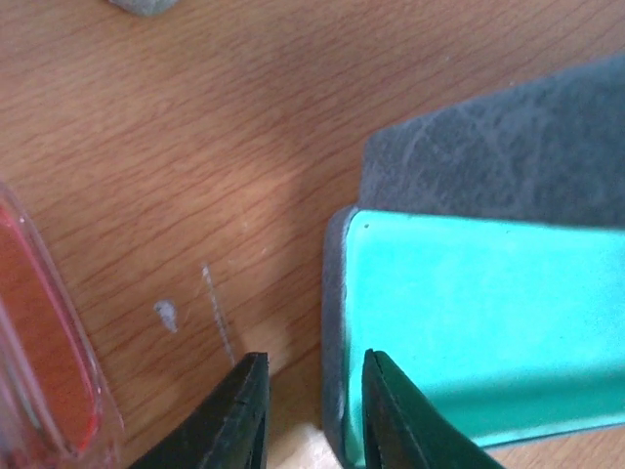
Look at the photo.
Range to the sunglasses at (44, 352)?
83mm.

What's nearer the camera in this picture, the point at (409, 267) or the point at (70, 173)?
The point at (70, 173).

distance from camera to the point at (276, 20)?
104mm.

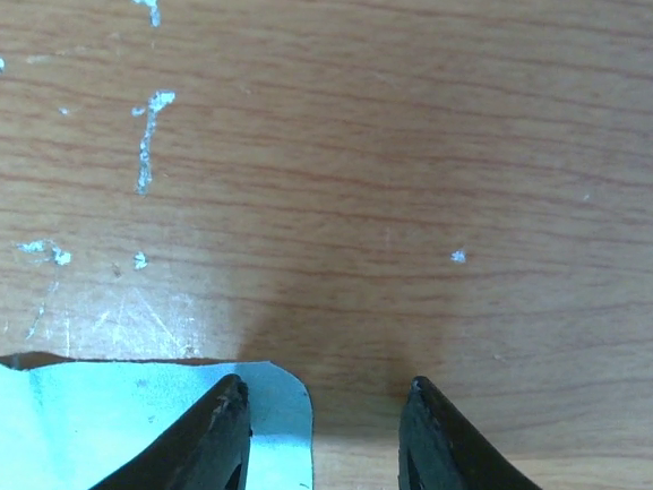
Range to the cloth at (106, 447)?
102mm.

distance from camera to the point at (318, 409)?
98mm.

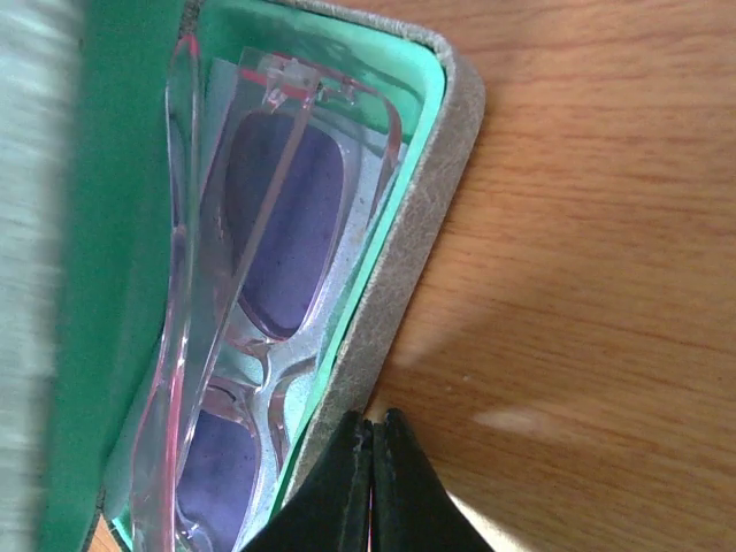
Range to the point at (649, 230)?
67mm.

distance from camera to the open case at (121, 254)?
98mm.

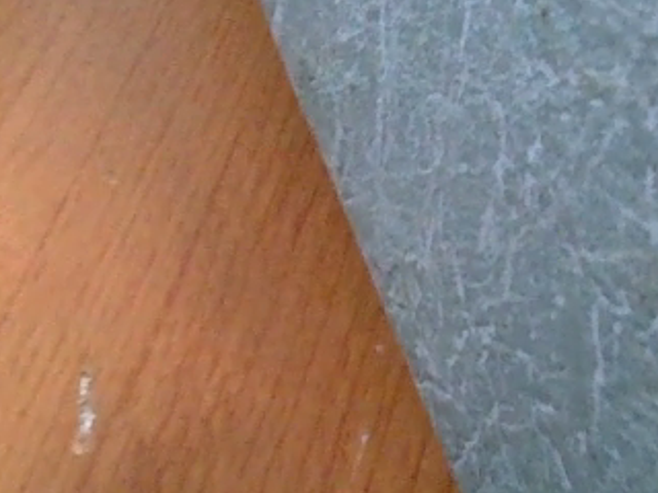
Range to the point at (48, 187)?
113mm.

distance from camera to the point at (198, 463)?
104mm.

